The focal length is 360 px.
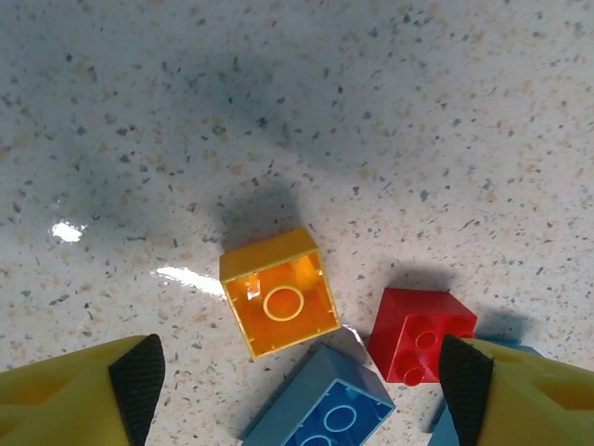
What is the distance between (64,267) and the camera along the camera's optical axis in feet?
0.392

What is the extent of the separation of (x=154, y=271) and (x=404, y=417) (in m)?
0.137

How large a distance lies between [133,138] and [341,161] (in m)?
0.068

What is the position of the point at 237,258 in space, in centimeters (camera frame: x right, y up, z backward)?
(-2.0, -1.2, -12.0)

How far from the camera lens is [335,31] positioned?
11.3 cm

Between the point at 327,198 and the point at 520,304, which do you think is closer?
the point at 327,198

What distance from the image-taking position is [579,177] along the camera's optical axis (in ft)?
0.490

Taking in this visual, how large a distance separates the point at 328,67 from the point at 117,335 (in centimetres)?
11.9

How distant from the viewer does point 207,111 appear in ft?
0.371

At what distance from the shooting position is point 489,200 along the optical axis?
144mm

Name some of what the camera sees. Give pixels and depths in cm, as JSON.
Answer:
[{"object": "blue brick", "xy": [320, 409], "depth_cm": 13.6}, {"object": "upturned orange brick", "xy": [278, 294], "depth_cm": 12.1}, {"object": "red brick", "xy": [423, 334], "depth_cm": 13.4}]

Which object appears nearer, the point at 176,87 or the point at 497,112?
the point at 176,87

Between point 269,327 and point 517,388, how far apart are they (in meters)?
0.076

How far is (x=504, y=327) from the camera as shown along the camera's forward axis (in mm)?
169

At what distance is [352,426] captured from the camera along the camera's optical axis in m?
0.144

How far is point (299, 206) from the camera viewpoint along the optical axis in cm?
12.9

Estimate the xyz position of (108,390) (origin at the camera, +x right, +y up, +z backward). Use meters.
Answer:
(-0.036, -0.032, -0.069)

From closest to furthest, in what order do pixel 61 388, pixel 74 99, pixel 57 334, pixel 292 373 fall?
1. pixel 61 388
2. pixel 74 99
3. pixel 57 334
4. pixel 292 373
